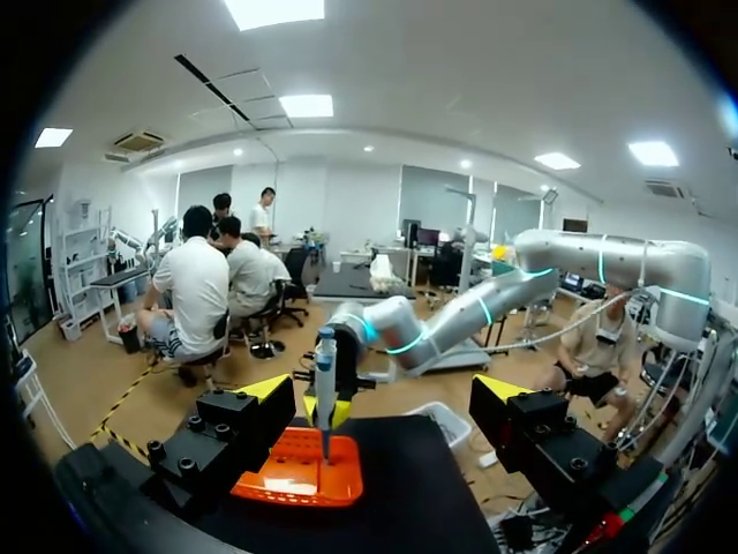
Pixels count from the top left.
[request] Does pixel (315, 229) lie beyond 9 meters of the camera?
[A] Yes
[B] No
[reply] [B] No
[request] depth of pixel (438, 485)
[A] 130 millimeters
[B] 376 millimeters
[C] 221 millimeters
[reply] [B] 376 millimeters
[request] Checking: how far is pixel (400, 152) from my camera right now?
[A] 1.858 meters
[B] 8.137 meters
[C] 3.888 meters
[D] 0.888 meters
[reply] [C] 3.888 meters
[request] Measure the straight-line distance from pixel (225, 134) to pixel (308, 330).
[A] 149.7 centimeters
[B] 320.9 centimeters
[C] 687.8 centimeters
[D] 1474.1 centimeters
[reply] [B] 320.9 centimeters
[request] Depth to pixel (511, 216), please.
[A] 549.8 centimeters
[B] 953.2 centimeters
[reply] [A] 549.8 centimeters
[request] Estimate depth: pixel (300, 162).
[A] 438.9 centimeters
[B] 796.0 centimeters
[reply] [A] 438.9 centimeters
